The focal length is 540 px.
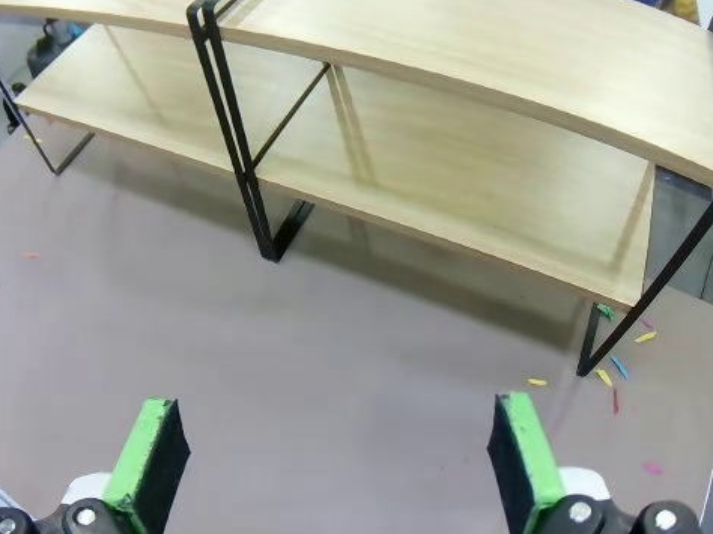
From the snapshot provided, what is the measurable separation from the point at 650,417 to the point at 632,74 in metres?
0.40

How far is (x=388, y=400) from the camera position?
1.915ft

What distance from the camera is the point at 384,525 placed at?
51.5cm

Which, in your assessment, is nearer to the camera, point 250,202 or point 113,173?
point 250,202

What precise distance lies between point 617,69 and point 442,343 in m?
0.36

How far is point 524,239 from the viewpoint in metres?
0.49

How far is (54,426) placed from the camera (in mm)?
570

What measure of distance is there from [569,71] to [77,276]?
643 mm

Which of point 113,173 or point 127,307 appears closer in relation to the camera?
point 127,307

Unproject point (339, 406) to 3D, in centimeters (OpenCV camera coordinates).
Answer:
(-1.8, 15.3, 58.3)

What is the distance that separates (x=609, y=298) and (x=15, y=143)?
0.95 m

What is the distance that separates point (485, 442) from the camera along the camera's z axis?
55.5 cm

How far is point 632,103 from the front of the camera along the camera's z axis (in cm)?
33.6

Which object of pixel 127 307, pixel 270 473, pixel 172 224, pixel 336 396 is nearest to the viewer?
pixel 270 473

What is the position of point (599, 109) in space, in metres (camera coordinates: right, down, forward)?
(0.165, -0.105, 0.333)

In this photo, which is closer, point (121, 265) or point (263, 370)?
point (263, 370)

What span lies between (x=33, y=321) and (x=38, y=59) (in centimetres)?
165.8

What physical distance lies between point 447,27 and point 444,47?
1.00 inches

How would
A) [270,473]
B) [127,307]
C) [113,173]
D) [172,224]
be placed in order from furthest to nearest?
1. [113,173]
2. [172,224]
3. [127,307]
4. [270,473]

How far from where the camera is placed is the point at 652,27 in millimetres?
385

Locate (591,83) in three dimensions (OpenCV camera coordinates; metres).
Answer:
(0.167, -0.128, 0.346)

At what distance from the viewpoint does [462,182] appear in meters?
0.53

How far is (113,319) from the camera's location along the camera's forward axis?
645 millimetres
